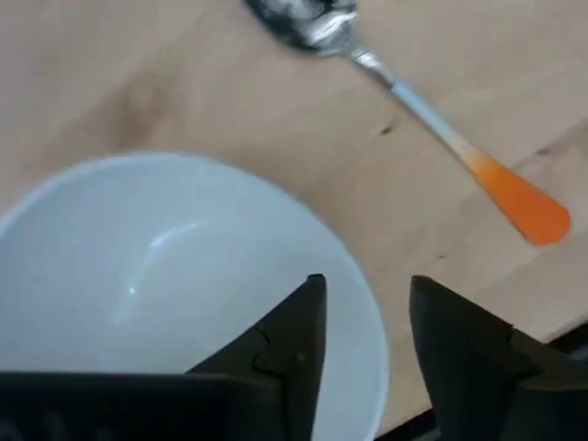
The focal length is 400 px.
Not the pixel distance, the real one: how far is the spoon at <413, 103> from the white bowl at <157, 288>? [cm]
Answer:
15.9 cm
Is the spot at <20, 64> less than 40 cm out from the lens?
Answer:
yes
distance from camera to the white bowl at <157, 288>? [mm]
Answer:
211 mm
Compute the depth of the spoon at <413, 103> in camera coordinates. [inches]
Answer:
7.3 in
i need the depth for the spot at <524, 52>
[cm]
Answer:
18.0 cm
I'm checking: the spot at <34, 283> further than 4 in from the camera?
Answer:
yes
